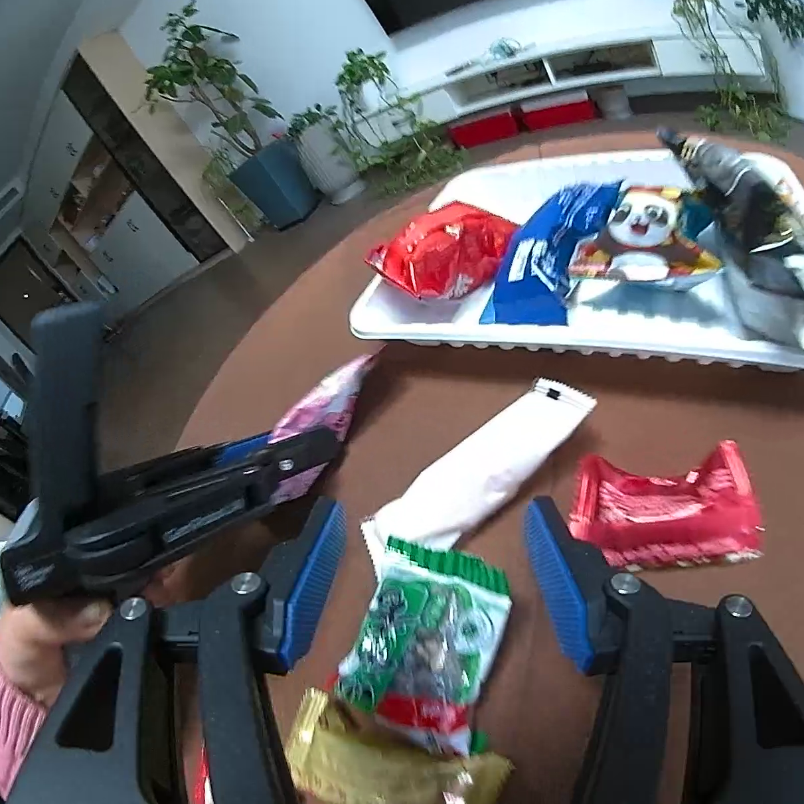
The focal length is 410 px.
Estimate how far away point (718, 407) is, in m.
0.141
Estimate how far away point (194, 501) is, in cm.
11.5
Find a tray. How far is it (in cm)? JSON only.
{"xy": [619, 346], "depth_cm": 14.8}
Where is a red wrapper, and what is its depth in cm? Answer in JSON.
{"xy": [665, 512], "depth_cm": 11.6}
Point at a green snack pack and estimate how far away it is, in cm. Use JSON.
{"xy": [425, 631], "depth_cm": 12.1}
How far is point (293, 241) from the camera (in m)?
1.948
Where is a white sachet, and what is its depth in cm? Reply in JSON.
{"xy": [484, 466], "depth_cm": 15.7}
